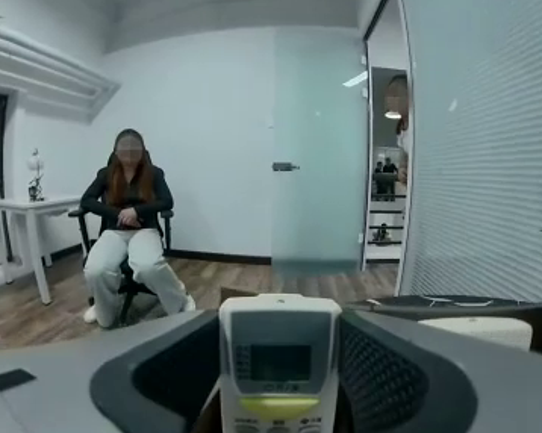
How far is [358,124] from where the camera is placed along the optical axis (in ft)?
6.483

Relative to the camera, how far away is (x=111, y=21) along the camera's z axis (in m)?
2.181

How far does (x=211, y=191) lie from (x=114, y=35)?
2594 millimetres

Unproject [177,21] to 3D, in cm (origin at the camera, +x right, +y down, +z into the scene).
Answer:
(-112.9, -227.7, 209.1)

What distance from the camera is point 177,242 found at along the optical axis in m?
2.444

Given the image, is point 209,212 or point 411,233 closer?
point 411,233

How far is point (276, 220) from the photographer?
2.155 metres

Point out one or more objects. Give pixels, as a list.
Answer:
- white remote control [276, 379]

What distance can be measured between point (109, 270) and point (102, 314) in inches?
12.92

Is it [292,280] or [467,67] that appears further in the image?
[292,280]

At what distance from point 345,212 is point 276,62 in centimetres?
162.3

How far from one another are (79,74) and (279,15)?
2266 millimetres

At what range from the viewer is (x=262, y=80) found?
2048 mm

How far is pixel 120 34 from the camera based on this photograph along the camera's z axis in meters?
2.192

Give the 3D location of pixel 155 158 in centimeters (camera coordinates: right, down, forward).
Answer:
(-127.2, -62.5, 232.3)

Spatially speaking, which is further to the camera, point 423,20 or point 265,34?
point 265,34

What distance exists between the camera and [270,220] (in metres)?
2.259

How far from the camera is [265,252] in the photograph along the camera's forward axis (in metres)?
2.309
